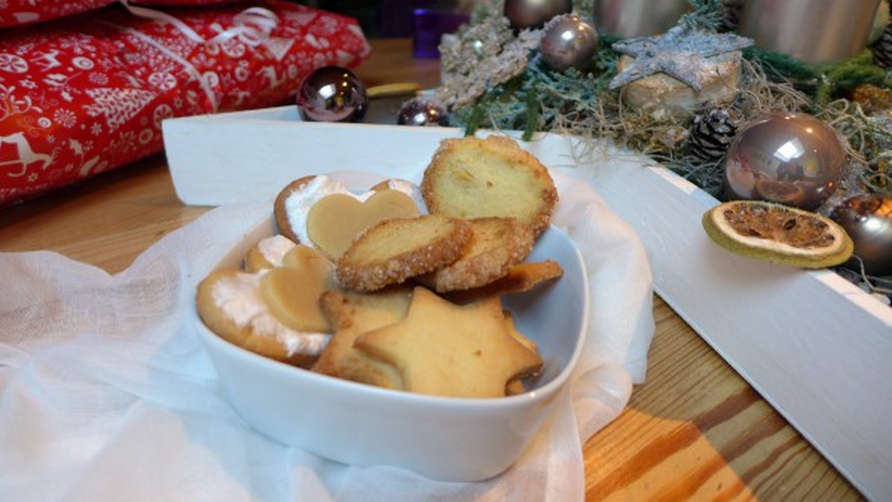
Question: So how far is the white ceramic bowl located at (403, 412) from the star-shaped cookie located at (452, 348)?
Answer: Approximately 3.7 centimeters

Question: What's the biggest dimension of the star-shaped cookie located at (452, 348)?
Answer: Approximately 6.6 centimeters

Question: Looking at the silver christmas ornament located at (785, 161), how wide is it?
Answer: Approximately 5.3 centimeters

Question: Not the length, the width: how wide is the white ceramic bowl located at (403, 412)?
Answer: Approximately 11.5 centimeters

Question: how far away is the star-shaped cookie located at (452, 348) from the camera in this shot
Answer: Approximately 29.3 centimeters

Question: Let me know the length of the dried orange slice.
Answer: Approximately 6.3 centimeters

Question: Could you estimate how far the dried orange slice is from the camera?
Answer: Approximately 34.4 centimeters

